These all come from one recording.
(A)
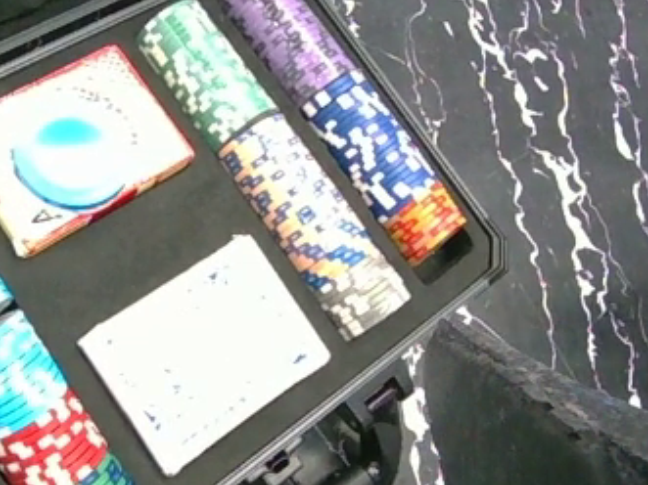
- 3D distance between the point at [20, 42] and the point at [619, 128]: 38.6 cm.
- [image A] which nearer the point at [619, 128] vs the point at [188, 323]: The point at [188, 323].
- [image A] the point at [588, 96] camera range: 57.5 cm.
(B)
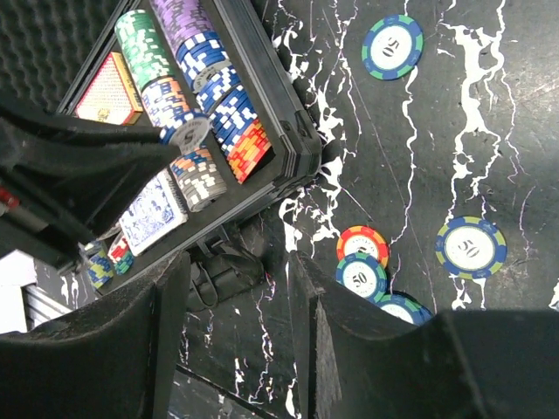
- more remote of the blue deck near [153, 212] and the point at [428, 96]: The blue deck near [153, 212].
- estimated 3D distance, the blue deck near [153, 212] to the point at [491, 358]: 32.9 cm.
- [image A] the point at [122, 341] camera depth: 33.8 cm.
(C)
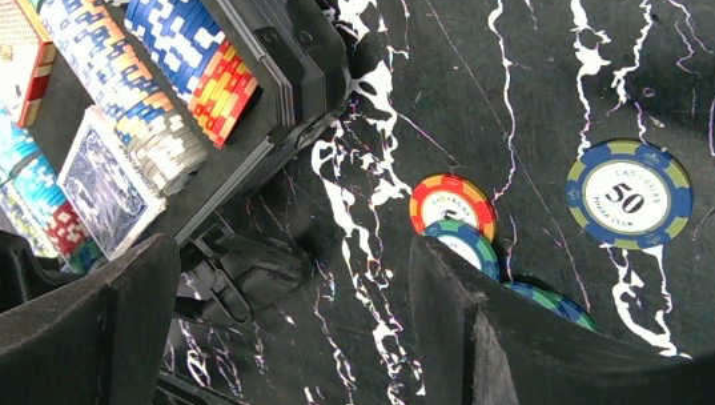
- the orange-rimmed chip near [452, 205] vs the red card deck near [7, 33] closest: The orange-rimmed chip.
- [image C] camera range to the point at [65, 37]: 25.5 cm.
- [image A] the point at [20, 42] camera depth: 36.2 cm.
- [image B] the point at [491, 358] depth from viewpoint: 3.3 cm.
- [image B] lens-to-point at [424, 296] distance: 26.5 cm.
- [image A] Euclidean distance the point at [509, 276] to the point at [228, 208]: 19.3 cm.
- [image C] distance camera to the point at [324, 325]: 34.3 cm.
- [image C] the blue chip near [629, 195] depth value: 20.2 cm.
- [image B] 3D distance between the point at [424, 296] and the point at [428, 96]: 13.3 cm.
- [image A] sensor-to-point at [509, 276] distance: 50.4 cm.
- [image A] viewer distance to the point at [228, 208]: 38.3 cm.
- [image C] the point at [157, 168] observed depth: 25.4 cm.
